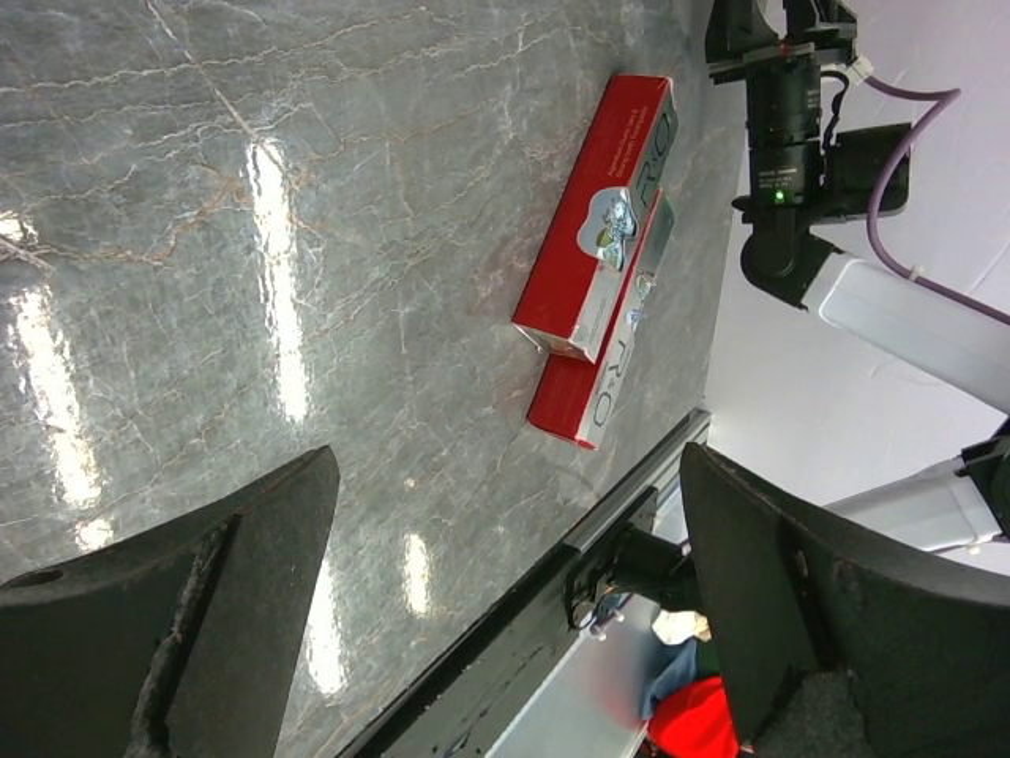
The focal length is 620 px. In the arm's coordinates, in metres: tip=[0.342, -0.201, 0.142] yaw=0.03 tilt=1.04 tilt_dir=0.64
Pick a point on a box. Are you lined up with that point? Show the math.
Box: at (579, 269)
Going straight down, the gripper lands at: (203, 357)
Error right in the image ≈ 0.225 m
Error up in the image ≈ 0.000 m
Image right, in the arm's axes = (cos(yaw), sin(yaw)) = (cos(0.03), sin(0.03)) = (1.000, 0.030)
Image up, in the arm's axes = (-sin(yaw), cos(yaw)) = (-0.030, 1.000)
Move = error right × image right + error up × image up = 0.225 × (1.000, 0.030) + 0.000 × (-0.030, 1.000) = (0.225, 0.007) m
New position = tip + move = (0.342, -0.201) + (0.225, 0.007) = (0.567, -0.194) m
Distance to move = √(0.225² + 0.007²) = 0.225 m
Lined up (within 0.02 m)? 0.225 ≥ 0.02, so no
